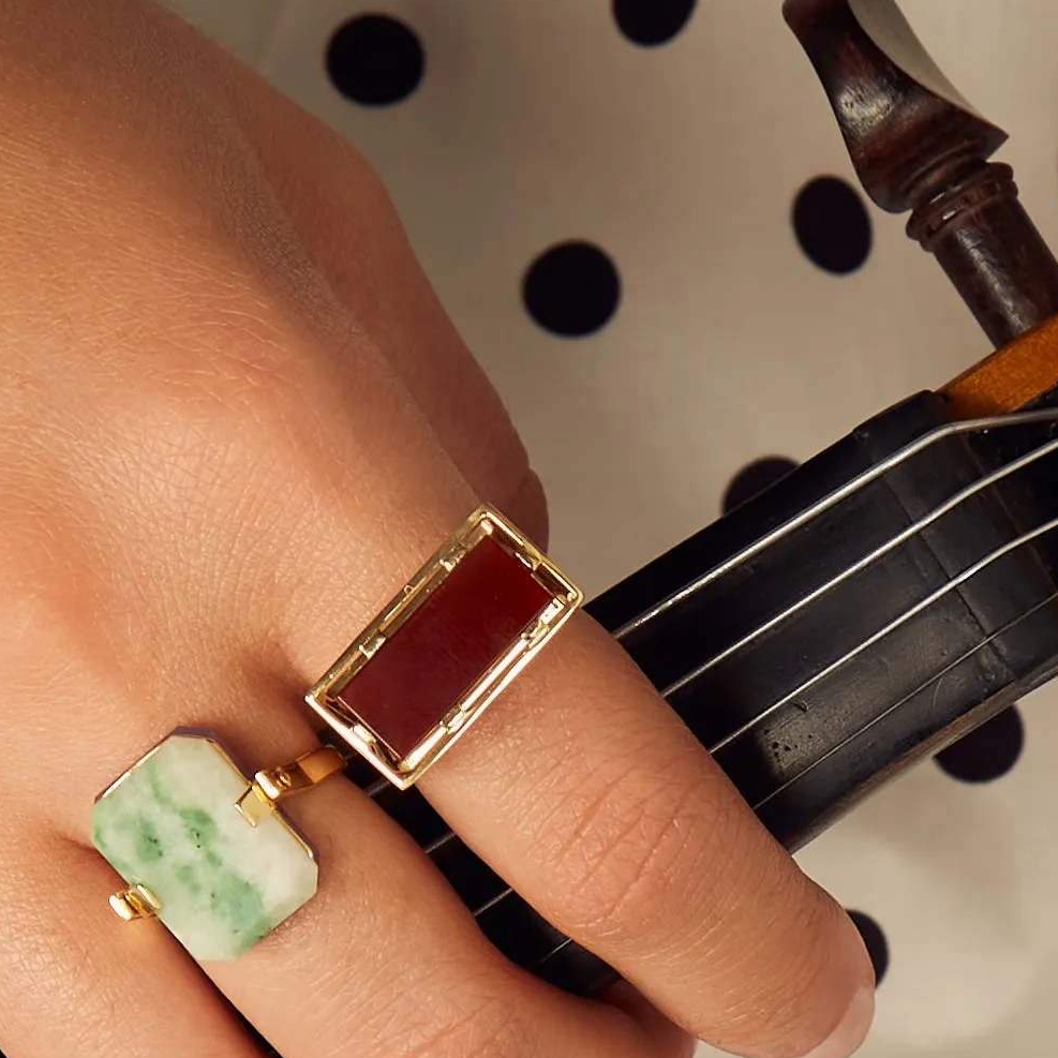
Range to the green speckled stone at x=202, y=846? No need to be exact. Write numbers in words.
eight inches
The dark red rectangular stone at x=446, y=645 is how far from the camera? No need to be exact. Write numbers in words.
eight inches
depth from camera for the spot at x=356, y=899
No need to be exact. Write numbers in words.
eight inches
